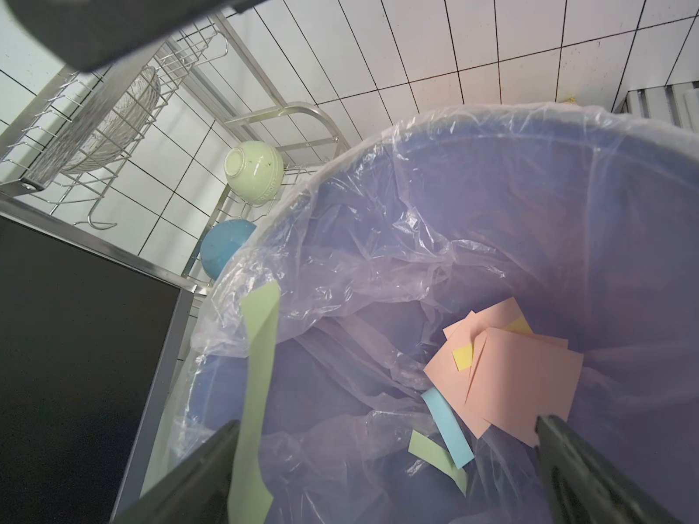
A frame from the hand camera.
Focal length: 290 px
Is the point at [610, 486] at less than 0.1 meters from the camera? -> yep
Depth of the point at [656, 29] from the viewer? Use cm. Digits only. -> 32.9
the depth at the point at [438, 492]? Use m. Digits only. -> 0.213
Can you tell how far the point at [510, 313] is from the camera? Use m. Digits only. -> 0.233
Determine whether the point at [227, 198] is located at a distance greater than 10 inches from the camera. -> yep
